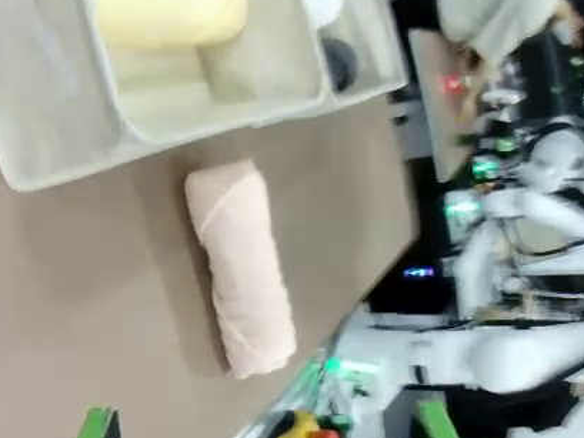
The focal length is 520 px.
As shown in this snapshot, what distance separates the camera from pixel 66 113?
0.982 ft

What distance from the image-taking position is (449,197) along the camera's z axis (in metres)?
1.99

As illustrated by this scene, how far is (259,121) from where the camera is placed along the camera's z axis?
16.19 inches

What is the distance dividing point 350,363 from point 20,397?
0.80m

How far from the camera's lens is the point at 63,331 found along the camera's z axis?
1.178ft

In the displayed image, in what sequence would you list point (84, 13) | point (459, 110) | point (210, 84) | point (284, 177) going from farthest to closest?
point (459, 110), point (284, 177), point (210, 84), point (84, 13)

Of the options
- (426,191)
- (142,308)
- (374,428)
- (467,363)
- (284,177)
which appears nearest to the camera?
(142,308)

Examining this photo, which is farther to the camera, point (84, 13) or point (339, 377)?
point (339, 377)

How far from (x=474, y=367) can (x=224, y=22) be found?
75.4cm

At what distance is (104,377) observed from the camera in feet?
1.27

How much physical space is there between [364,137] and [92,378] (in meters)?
0.69

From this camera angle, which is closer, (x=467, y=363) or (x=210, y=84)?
(x=210, y=84)

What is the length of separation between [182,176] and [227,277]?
110 millimetres

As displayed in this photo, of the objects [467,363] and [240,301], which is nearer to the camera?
[240,301]

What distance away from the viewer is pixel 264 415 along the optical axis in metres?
0.82

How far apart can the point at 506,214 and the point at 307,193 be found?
4.895ft

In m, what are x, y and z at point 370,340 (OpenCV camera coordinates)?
(0.165, 0.248, 1.044)

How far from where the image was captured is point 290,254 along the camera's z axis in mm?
658

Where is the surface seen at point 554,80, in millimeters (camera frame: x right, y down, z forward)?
(2176, -1186, 3838)

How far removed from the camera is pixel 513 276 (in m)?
2.96

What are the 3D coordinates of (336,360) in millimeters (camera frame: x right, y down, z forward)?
(93, 288, 1034)

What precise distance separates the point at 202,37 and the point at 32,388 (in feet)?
1.11

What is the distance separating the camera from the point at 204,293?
0.51 m
